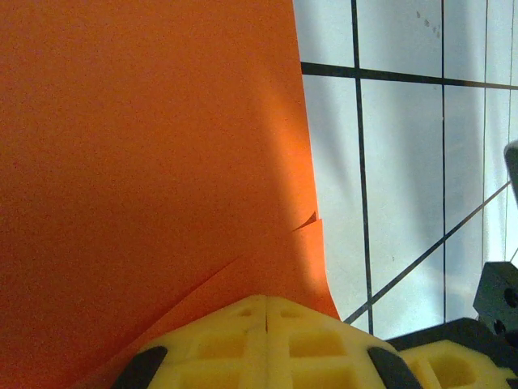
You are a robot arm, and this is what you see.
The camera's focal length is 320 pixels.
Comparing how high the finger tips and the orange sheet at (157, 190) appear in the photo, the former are lower.
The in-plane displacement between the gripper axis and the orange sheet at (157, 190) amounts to 0.024 m to the left and 0.041 m up.
